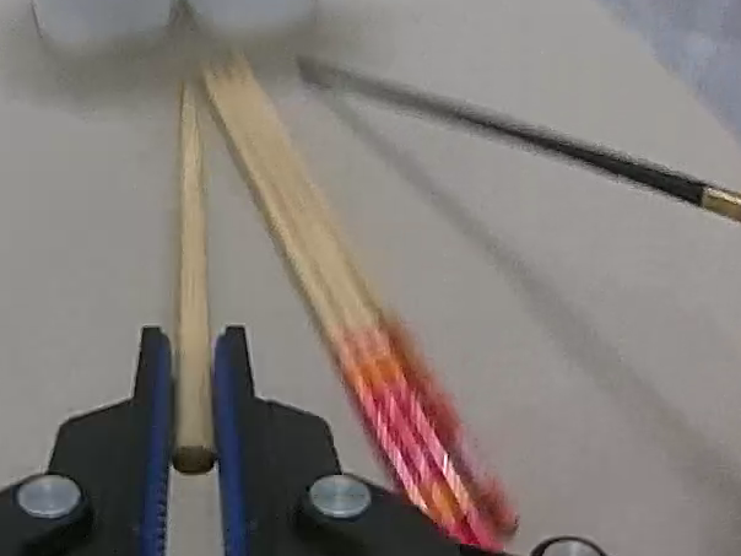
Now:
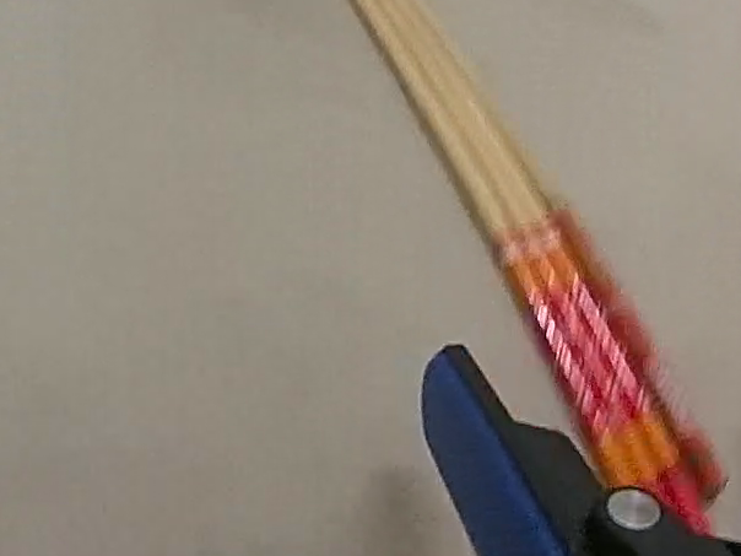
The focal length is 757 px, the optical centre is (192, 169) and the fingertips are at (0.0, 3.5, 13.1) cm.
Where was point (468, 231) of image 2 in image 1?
[317, 345]
